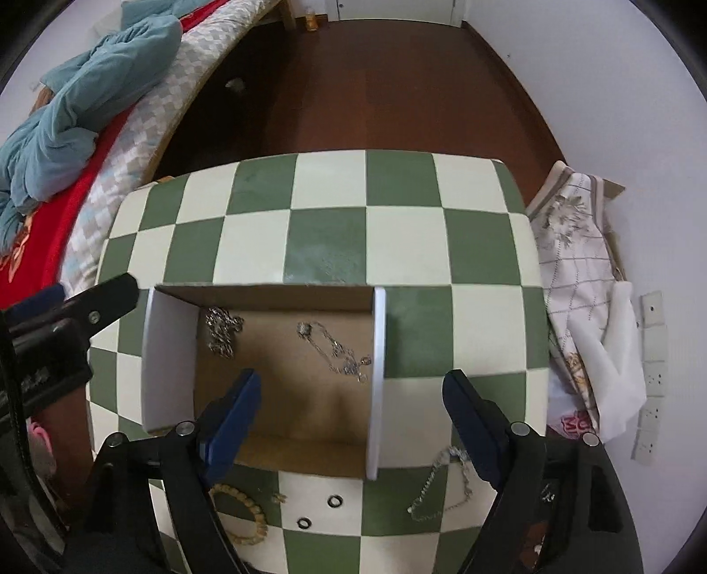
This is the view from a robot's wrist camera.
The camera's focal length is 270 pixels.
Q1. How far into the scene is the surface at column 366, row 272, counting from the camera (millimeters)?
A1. 239

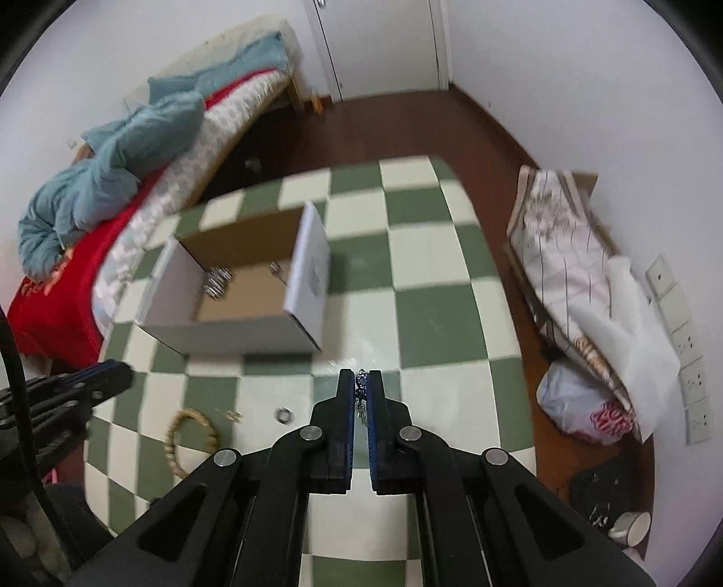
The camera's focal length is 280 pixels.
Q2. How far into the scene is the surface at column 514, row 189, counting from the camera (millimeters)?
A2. 948

